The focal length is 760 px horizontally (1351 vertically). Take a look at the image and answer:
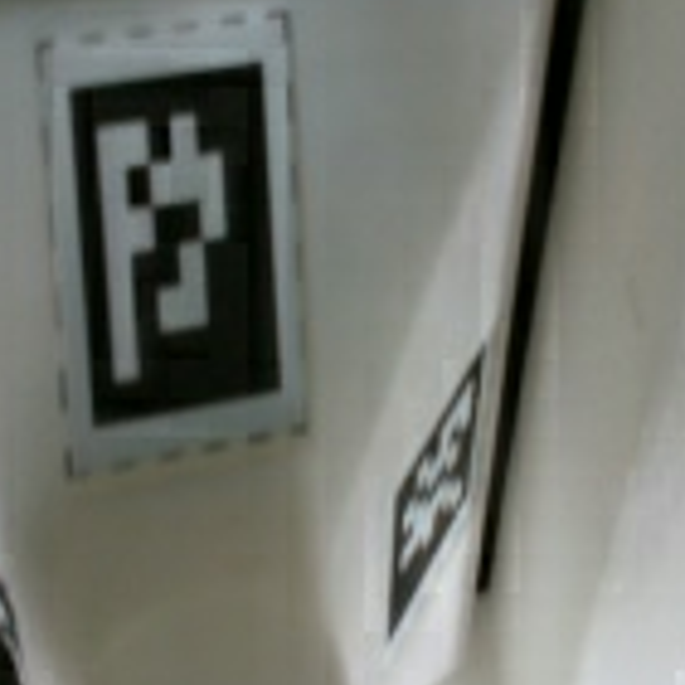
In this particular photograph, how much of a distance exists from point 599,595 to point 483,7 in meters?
0.052

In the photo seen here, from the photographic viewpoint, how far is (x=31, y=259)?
7.2cm

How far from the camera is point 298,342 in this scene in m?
0.079

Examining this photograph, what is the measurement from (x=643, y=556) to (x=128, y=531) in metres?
0.064

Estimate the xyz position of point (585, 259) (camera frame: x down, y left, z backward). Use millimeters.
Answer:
(-6, -31, -99)

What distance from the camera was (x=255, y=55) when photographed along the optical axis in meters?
0.069

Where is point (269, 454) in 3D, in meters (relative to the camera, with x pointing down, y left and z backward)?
(0.007, 0.008, -0.082)

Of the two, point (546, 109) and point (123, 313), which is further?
point (546, 109)

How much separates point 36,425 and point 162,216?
0.019 meters

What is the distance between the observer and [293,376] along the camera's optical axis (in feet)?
0.264

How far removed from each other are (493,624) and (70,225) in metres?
0.094

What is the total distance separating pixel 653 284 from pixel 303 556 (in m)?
0.042

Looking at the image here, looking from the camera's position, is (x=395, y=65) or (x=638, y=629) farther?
(x=638, y=629)

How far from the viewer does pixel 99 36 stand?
0.218 feet

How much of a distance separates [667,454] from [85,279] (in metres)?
0.066

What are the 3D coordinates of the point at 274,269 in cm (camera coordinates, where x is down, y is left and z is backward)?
(-0.4, 0.7, -7.6)

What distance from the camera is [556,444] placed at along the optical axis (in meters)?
0.110

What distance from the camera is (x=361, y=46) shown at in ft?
0.232

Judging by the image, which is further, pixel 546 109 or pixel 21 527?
pixel 546 109

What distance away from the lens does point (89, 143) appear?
69 mm

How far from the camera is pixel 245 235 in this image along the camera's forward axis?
7.4cm
